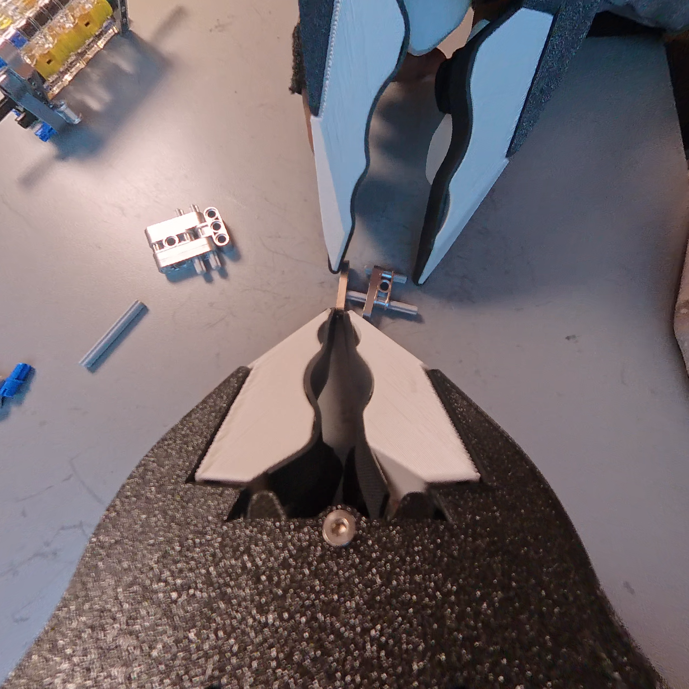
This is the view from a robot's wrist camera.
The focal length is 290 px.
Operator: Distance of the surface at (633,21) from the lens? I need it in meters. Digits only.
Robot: 0.206
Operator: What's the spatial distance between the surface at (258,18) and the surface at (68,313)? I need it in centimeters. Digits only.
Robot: 22.3
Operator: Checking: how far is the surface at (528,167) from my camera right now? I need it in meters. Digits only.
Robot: 0.184
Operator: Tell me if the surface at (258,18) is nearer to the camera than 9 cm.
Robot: No.
